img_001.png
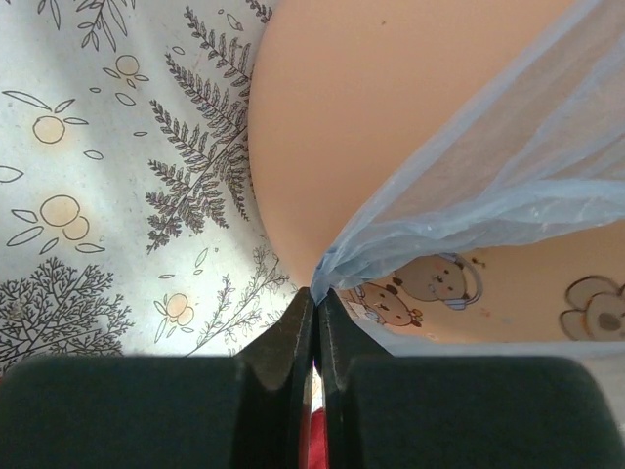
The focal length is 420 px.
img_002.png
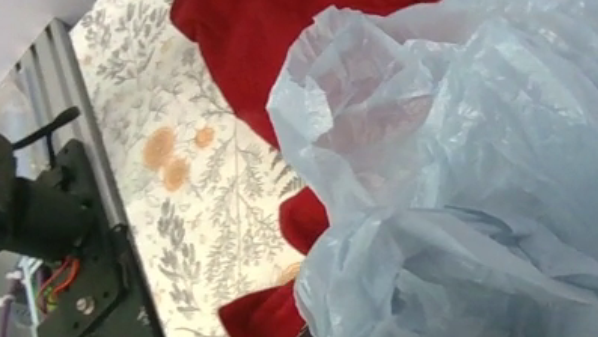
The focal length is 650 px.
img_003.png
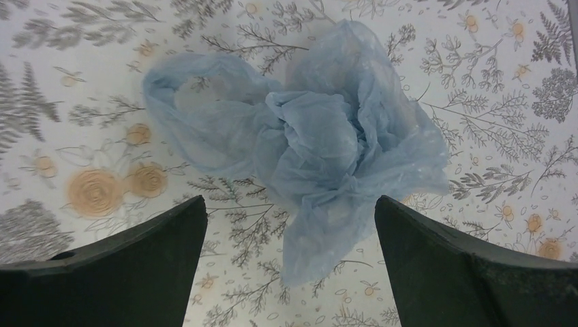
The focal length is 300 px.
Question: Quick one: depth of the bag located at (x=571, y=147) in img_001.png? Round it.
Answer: about 11 cm

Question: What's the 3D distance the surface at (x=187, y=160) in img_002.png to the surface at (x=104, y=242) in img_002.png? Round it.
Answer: about 10 cm

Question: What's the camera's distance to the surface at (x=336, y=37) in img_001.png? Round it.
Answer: about 14 cm

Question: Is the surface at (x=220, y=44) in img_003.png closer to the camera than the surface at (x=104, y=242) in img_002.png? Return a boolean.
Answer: true

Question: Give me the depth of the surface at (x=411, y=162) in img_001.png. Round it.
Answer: about 13 cm

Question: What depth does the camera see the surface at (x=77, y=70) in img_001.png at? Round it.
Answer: about 13 cm

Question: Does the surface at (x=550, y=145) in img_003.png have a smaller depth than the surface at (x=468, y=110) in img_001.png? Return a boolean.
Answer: false

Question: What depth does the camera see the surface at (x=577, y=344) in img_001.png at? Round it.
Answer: about 11 cm

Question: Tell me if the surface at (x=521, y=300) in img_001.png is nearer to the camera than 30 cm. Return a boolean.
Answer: true

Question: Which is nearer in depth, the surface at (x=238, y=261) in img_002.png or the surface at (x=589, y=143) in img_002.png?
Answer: the surface at (x=589, y=143) in img_002.png

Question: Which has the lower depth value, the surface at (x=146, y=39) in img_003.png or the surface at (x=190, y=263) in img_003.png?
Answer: the surface at (x=190, y=263) in img_003.png

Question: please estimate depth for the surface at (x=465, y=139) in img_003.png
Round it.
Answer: about 30 cm

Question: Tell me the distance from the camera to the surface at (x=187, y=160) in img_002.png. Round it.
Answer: about 54 cm

